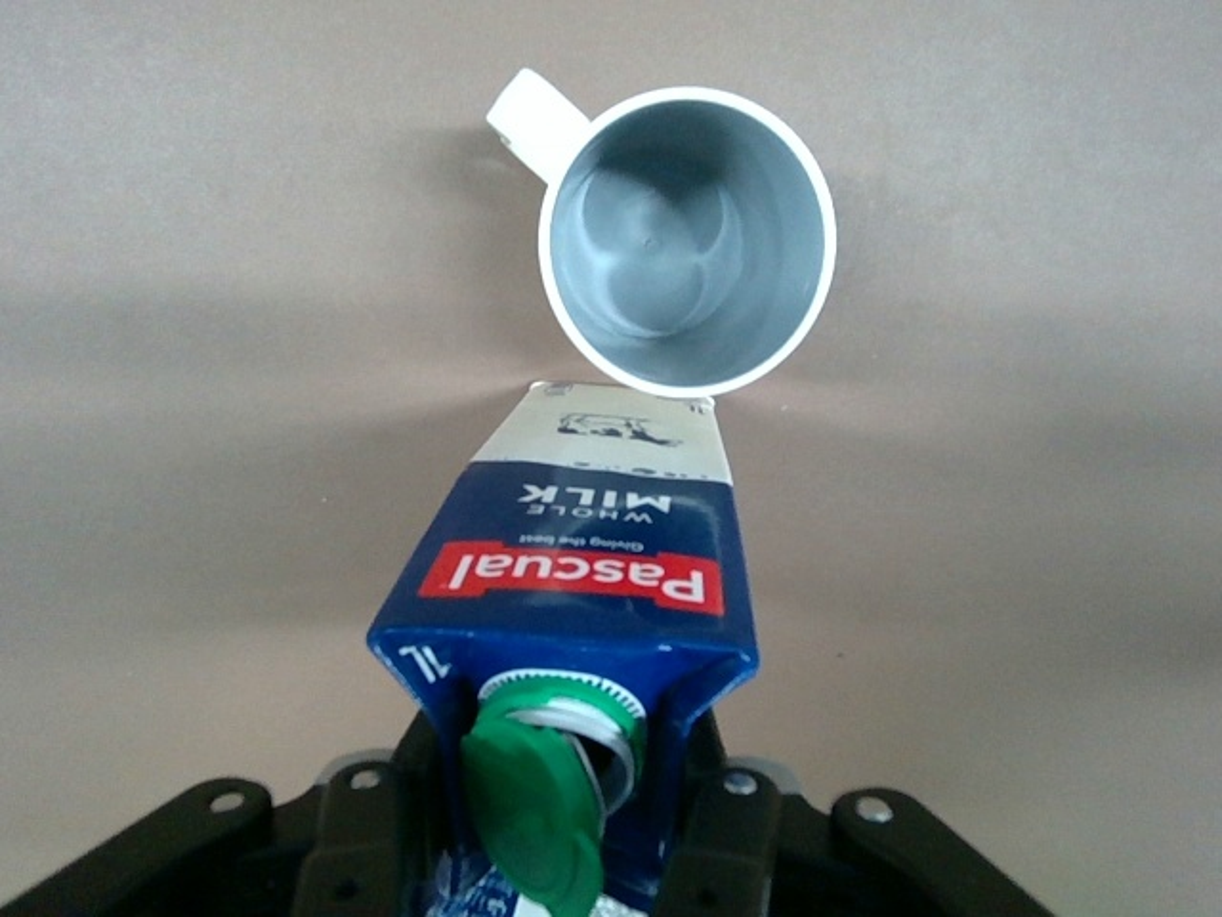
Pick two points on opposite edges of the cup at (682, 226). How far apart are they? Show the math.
Physical size ~ 8.0 cm
Edges: (640, 96), (736, 389)
Size in the image = sqrt((736 - 640)**2 + (389 - 96)**2) = 308 px
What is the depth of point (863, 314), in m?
0.30
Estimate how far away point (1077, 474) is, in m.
0.33
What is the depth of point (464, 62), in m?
0.27
